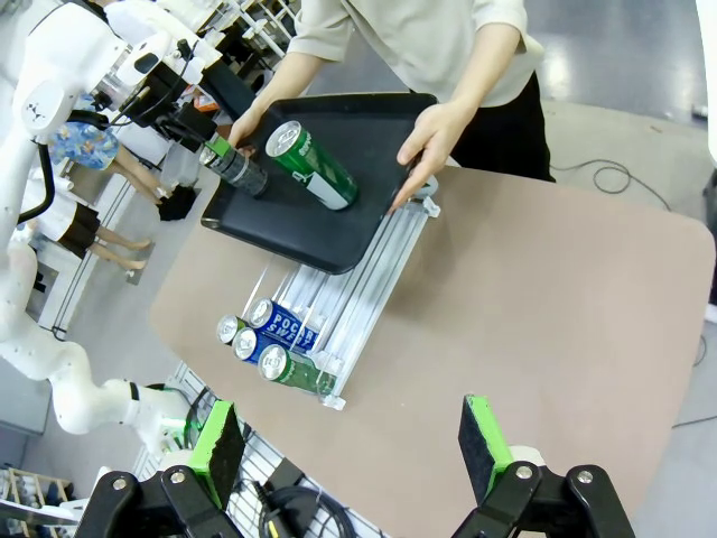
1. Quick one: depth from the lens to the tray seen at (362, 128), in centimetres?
60.9 centimetres.
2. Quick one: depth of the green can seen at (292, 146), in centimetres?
46.7 centimetres.
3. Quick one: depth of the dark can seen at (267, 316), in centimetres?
60.3 centimetres.
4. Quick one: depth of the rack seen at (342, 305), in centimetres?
71.1 centimetres.
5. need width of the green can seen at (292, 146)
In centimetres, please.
5.0 centimetres.
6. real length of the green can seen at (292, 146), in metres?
0.141 metres.
